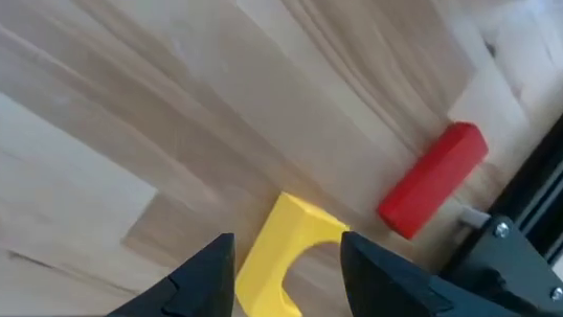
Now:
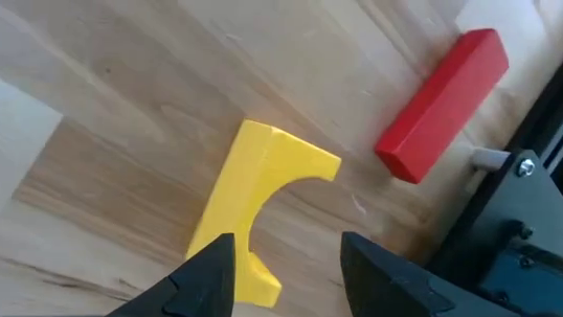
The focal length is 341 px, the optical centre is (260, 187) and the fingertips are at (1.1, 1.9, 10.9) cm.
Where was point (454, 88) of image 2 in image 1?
[442, 167]
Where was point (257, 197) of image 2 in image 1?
[290, 251]
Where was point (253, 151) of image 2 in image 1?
[287, 218]
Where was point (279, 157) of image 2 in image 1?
[307, 224]
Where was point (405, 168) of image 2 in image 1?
[401, 226]
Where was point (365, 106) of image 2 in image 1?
[371, 177]
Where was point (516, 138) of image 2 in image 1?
[498, 202]
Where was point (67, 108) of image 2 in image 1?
[160, 184]
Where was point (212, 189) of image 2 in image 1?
[254, 242]
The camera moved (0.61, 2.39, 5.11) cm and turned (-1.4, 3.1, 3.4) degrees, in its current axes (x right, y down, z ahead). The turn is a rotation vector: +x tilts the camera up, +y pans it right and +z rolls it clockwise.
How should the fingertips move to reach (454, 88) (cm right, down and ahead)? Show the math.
Match in image 1: (442, 167)
Lens distortion: small
Corrected for the turn = (442, 167) rotated by (1.4, -3.1, -3.4) degrees = (418, 149)
Shift in y = 149 - 88 = 61 px
Pixels from centre = 149 - 187 = -38 px
Depth = (focal length * move down - pixels from centre * move ahead) / shift = (341 * 2.39 - (-38) * 5.11) / 61 = (814.99 - (-194.18)) / 61 = 1009.17 / 61 = 16.5 cm
Right of the camera ≈ 9.5 cm
Down from the camera ≈ -4.9 cm
Offset = (right, down, depth) - fingertips = (9.5, -4.9, 16.5) - (1.1, 1.9, 10.9) = (8.4, -6.8, 5.6) cm
Would the fingertips close on that exact spot? no
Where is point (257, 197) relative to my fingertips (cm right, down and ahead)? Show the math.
Match in image 1: (290, 251)
Lens distortion: small
Corrected for the turn = (290, 251) rotated by (1.4, -3.1, -3.4) degrees = (275, 241)
Shift in y = 241 - 197 = 44 px
Pixels from centre = 241 - 187 = 54 px
Depth = (focal length * move down - pixels from centre * move ahead) / shift = (341 * 2.39 - 54 * 5.11) / 44 = (814.99 - 275.94) / 44 = 539.05 / 44 = 12.3 cm
Right of the camera = (x - centre x) * depth / focal length = (257 - 260) * 12.3 / 341 = -0.1 cm
Down from the camera = (y - centre y) * depth / focal length = (197 - 187) * 12.3 / 341 = 0.4 cm
Offset = (right, down, depth) - fingertips = (-0.1, 0.4, 12.3) - (1.1, 1.9, 10.9) = (-1.2, -1.5, 1.4) cm
Would the fingertips close on that exact spot? no
